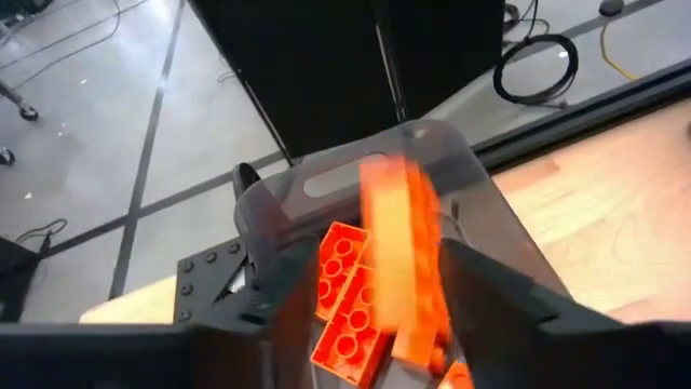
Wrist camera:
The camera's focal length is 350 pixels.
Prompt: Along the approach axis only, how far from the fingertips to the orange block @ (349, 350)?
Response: ~6 centimetres

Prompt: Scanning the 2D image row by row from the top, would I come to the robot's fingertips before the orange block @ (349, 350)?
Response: yes

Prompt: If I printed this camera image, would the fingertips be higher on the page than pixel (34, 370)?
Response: yes

